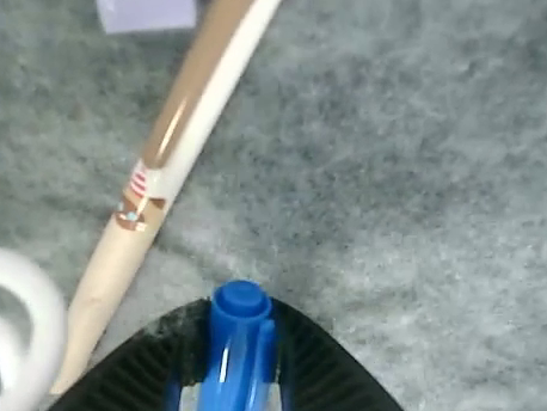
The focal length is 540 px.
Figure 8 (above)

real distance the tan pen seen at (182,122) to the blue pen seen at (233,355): 0.052m
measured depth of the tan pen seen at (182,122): 0.110m
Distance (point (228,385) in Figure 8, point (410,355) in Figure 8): 0.062m
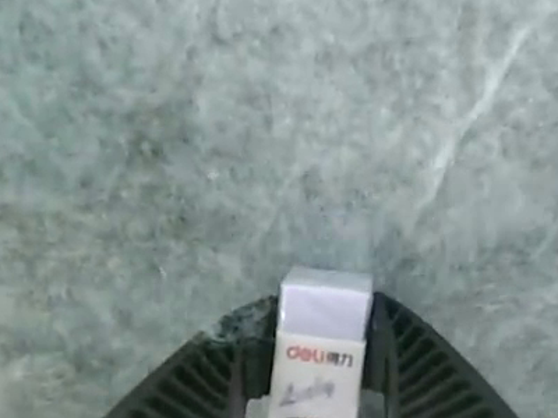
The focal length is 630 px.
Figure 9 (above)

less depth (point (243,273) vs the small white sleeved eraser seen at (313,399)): The small white sleeved eraser seen at (313,399)
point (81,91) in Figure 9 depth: 0.152m
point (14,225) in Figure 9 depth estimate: 0.157m
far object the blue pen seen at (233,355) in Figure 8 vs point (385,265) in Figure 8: Point (385,265) in Figure 8
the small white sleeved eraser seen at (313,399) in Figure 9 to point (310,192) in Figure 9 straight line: 0.047m
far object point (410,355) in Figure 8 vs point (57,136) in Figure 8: Point (410,355) in Figure 8
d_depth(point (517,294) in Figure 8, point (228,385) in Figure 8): 0.028m
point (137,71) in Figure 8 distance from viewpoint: 0.118m
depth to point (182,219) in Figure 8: 0.134m
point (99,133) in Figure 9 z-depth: 0.152m
